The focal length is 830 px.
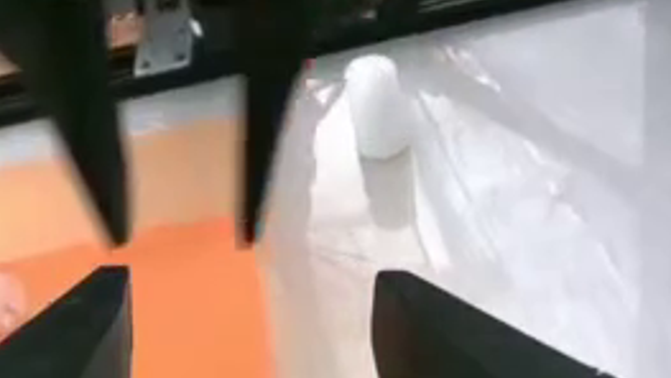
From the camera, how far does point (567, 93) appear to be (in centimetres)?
58.0

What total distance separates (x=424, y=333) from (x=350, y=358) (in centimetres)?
33.7

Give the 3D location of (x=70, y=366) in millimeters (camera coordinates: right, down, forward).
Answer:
(-24, 16, 73)

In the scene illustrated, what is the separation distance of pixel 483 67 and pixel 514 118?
0.229 ft

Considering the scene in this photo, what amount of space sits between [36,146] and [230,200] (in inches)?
8.66

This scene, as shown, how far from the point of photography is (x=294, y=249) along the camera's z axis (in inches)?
19.42

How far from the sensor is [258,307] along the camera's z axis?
45.7 cm

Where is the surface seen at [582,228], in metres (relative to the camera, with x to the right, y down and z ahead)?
(0.129, 0.021, 0.474)

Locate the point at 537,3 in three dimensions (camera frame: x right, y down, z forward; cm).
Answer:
(15.4, -14.6, 68.4)

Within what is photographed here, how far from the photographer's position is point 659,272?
17.37 inches

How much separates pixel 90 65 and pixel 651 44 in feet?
1.628

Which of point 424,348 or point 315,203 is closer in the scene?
point 424,348

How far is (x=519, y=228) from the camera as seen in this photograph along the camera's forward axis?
0.481m

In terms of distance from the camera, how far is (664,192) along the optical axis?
1.598ft

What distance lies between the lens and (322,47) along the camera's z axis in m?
0.674

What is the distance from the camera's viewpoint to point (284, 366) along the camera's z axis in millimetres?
424

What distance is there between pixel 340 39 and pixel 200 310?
29.5 cm

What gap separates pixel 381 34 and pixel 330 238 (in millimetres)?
239

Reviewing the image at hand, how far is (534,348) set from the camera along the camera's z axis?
86 millimetres

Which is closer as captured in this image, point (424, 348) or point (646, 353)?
point (424, 348)
